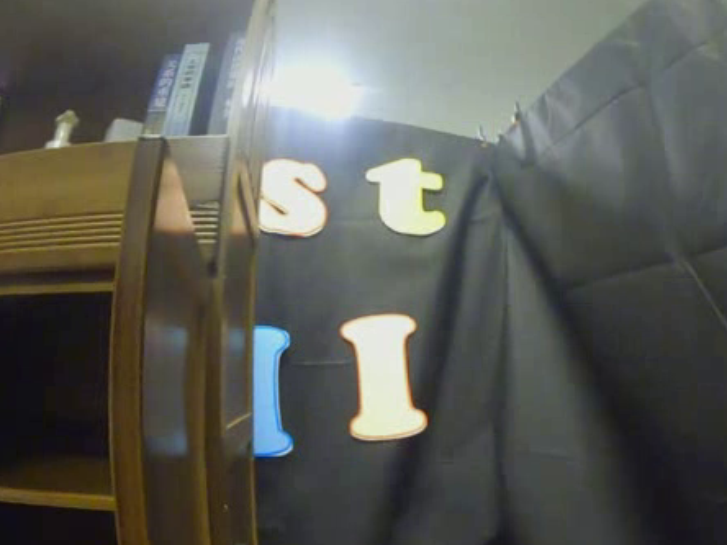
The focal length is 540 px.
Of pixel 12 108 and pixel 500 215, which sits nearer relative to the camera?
pixel 12 108

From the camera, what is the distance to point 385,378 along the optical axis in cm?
118.5

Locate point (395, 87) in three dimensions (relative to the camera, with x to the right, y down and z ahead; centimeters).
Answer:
(9.5, -69.3, 162.1)

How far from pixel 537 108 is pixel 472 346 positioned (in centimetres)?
71.8

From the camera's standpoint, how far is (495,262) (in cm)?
133.4

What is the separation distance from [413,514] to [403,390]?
33.7cm

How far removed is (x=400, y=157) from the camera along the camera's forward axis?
4.862 ft

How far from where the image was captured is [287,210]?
1298 millimetres

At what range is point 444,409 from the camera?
118.7 cm

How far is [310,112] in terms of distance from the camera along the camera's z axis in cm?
148.9

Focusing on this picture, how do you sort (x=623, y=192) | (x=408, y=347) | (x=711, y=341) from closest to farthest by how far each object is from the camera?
(x=711, y=341) < (x=623, y=192) < (x=408, y=347)

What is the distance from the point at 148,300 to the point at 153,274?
0.01 meters

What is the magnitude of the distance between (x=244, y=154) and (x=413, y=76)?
124.7cm

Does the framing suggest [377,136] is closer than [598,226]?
No

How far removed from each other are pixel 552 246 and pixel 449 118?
0.76m

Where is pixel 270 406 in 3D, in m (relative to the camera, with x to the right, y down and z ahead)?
(-0.205, 0.326, 1.092)

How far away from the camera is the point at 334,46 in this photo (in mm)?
1607

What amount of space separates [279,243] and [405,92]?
2.514 feet

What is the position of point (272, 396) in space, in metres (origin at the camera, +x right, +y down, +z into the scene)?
(-0.201, 0.303, 1.101)

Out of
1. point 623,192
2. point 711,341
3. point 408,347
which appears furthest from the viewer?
point 408,347

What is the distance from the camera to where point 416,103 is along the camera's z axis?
1619 mm

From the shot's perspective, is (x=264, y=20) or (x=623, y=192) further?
(x=623, y=192)

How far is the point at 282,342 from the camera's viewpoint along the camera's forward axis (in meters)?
1.15
